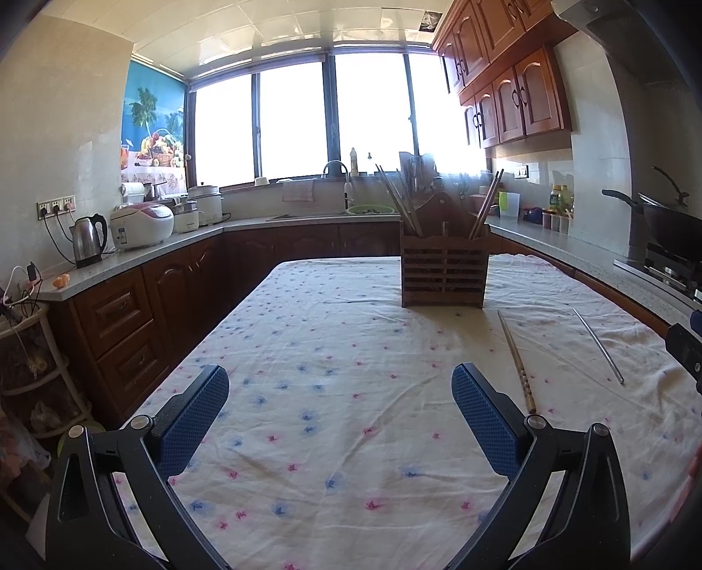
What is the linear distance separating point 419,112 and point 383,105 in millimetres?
308

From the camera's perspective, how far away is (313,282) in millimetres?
578

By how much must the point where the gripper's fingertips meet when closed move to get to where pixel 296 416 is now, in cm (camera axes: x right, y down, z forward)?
(-3.6, 8.0, 9.0)

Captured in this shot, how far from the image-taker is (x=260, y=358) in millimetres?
310

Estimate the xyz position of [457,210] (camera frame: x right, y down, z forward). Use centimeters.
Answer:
(20.8, -13.5, 42.6)

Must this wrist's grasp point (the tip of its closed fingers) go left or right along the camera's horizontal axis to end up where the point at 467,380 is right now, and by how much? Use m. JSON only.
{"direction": "right", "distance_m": 0.051}

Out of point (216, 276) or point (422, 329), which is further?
point (216, 276)

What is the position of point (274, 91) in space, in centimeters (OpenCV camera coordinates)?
(-55.1, -172.3, 187.3)

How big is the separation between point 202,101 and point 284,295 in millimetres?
2556

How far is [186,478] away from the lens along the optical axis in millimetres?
145

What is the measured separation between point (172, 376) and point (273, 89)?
2.470 metres

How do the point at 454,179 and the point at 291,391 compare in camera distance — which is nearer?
the point at 291,391

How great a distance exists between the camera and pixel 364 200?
1.902 metres

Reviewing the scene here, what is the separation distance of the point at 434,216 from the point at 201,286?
49.72 inches

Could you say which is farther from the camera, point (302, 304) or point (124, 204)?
point (124, 204)

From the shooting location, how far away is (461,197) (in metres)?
1.696

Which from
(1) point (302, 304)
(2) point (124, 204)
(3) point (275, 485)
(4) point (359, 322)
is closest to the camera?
(3) point (275, 485)

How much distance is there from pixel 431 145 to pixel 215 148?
1.902m

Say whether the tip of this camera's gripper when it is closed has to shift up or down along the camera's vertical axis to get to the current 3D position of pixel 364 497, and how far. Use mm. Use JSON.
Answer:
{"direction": "down", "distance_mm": 106}

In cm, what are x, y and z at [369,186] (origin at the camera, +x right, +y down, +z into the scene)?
(23.4, -74.6, 188.2)

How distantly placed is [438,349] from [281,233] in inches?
53.02

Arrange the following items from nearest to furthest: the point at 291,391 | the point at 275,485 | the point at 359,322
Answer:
the point at 275,485, the point at 291,391, the point at 359,322

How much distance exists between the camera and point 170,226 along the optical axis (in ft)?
3.789

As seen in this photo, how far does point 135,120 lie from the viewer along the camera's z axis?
49.76 inches

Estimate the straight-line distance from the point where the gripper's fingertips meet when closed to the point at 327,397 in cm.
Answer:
13.4

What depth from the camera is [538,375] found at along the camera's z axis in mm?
229

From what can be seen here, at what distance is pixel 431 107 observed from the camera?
5.915ft
